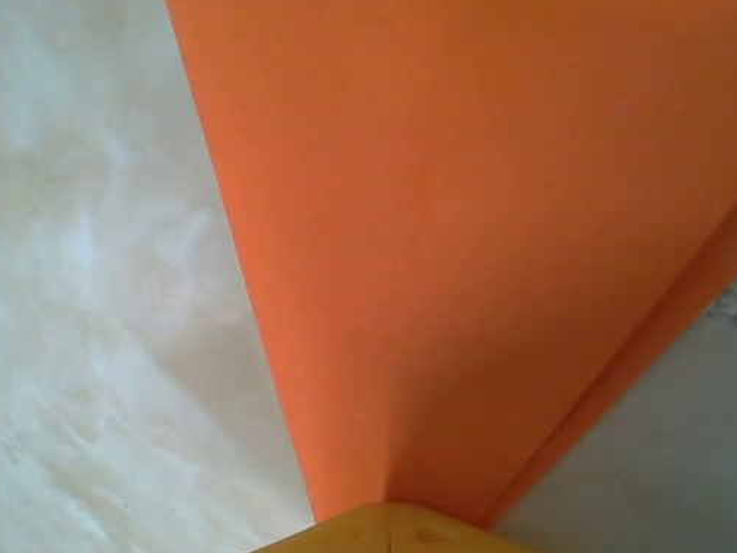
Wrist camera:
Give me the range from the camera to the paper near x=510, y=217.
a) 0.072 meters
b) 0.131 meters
a)
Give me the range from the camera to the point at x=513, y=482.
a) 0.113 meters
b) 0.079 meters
b)
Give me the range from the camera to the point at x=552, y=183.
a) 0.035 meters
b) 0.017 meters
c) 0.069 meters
c)
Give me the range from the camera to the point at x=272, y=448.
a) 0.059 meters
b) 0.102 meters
b)
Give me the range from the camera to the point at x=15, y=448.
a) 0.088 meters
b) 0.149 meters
b)
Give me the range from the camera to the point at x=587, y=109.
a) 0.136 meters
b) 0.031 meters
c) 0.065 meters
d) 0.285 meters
c)
